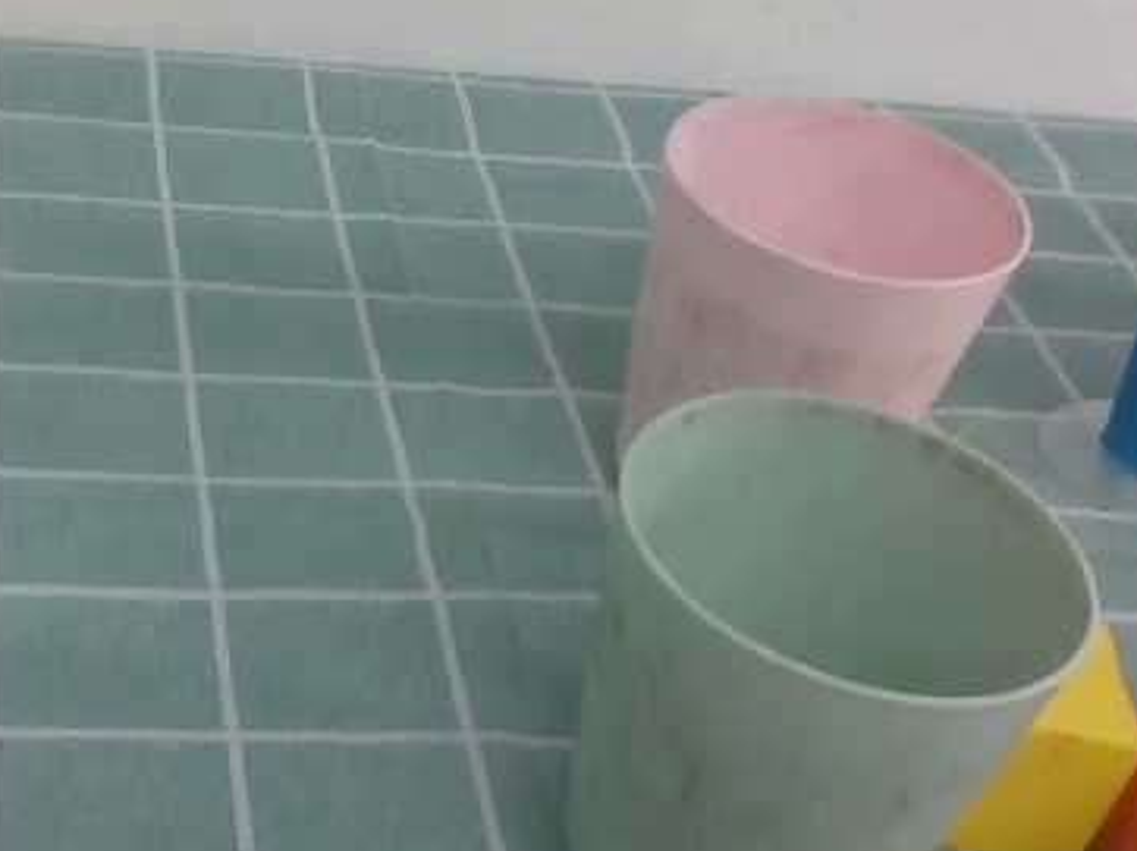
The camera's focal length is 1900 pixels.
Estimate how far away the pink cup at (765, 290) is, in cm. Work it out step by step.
True size ~ 7.4 cm
Endpoints: (645, 275), (984, 319)
Apparent size = sqrt((984 - 645)**2 + (319 - 275)**2) = 342 px
Distance from the camera = focal length * true size / apparent size = 1900 * 7.4 / 342 = 41.1 cm
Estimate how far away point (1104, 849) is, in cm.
38.5
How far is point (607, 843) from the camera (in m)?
0.358
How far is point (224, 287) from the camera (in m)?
0.525
